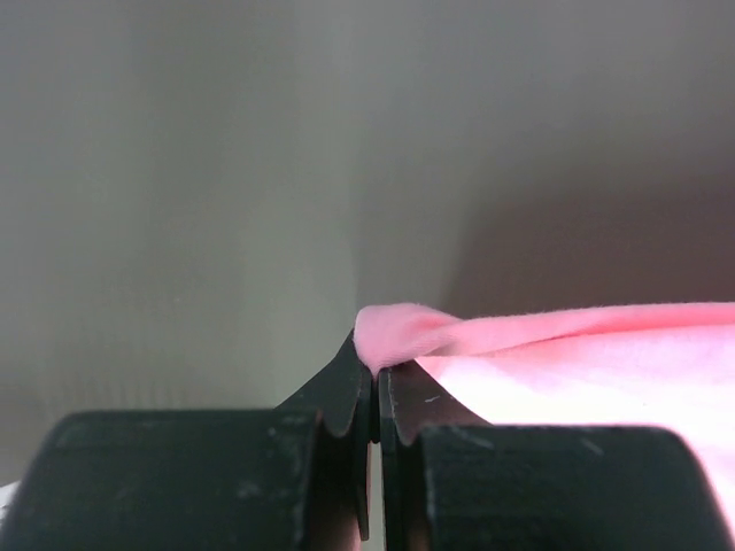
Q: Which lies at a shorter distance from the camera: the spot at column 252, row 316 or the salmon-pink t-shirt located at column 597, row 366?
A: Of the salmon-pink t-shirt located at column 597, row 366 and the spot at column 252, row 316, the one nearer the lens is the salmon-pink t-shirt located at column 597, row 366.
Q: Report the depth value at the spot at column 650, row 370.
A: As far as I can tell, the spot at column 650, row 370 is 0.199 m from the camera.
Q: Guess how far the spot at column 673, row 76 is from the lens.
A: The camera sees the spot at column 673, row 76 at a depth of 0.201 m.
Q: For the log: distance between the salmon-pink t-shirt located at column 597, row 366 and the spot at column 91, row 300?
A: The segment joining the salmon-pink t-shirt located at column 597, row 366 and the spot at column 91, row 300 has a length of 0.288 m.
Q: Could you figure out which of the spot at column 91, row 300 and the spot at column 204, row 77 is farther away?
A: From the camera's viewpoint, the farther of the spot at column 91, row 300 and the spot at column 204, row 77 is the spot at column 91, row 300.
